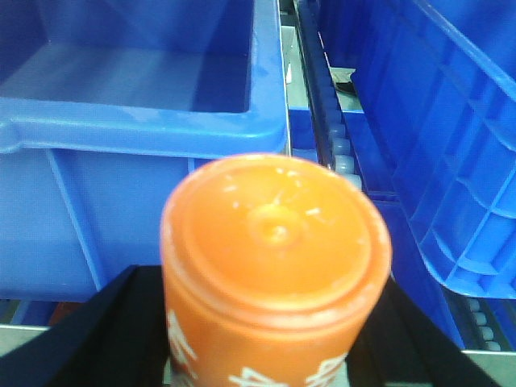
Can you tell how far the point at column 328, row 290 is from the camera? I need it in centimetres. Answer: about 7.0 centimetres
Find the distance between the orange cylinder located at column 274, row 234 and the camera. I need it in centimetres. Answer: about 7.7 centimetres
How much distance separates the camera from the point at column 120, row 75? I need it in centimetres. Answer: about 54.8 centimetres
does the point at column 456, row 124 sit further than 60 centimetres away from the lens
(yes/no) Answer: no
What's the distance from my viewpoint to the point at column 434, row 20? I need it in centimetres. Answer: about 31.8 centimetres
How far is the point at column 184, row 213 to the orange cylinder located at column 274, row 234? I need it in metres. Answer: about 0.019 metres
